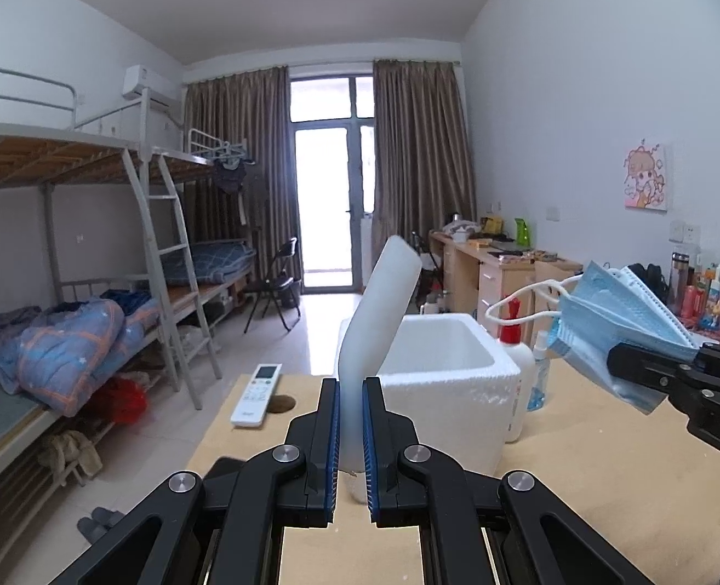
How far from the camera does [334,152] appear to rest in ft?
11.423

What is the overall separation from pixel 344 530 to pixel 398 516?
0.275 metres

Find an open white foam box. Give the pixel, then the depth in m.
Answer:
[449, 385], 0.264 m

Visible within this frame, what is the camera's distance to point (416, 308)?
10.428 feet

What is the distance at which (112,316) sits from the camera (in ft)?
3.742

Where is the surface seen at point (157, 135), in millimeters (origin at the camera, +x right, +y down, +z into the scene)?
(-2064, -1641, 2746)

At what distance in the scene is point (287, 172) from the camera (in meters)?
3.373

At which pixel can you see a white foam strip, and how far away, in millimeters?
[377,325], 132 millimeters

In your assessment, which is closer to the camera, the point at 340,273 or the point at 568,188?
the point at 568,188

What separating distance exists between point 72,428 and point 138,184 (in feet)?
3.921

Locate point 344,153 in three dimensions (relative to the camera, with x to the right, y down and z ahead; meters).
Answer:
(-0.157, -1.529, 3.486)

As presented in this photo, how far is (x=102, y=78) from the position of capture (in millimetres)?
1737

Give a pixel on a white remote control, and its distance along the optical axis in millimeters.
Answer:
[257, 394], 485 millimeters

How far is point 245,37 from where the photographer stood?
105.80 inches

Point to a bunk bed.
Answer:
(46, 160)

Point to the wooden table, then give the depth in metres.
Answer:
(594,478), 0.285 metres

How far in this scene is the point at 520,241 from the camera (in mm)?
2300

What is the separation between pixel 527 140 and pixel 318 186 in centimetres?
224.4

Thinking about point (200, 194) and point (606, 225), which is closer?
point (606, 225)

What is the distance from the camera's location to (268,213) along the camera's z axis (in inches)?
135.09

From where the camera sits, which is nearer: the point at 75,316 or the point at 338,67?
the point at 75,316

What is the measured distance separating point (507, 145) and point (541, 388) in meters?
2.586
